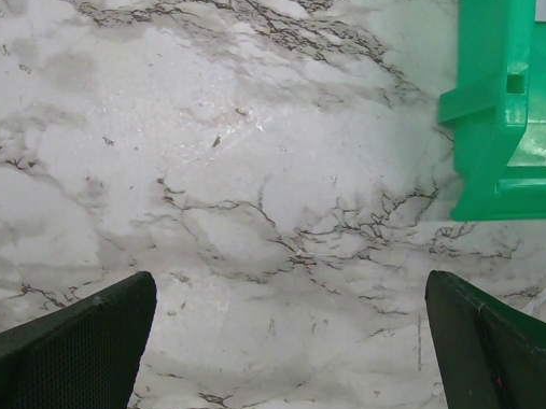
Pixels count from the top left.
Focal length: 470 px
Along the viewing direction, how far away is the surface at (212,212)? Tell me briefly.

25 cm from the camera.

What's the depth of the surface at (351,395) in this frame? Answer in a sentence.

That's 26 cm.

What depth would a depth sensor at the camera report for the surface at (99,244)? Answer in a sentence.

I'd estimate 25 cm.

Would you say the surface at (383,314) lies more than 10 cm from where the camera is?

Yes

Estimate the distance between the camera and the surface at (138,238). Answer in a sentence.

It's 25 cm away.

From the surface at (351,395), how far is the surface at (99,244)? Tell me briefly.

About 16 cm apart.

